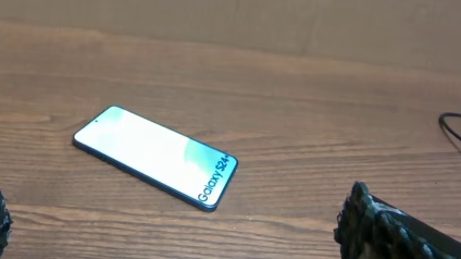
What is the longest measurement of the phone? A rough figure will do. 6 inches
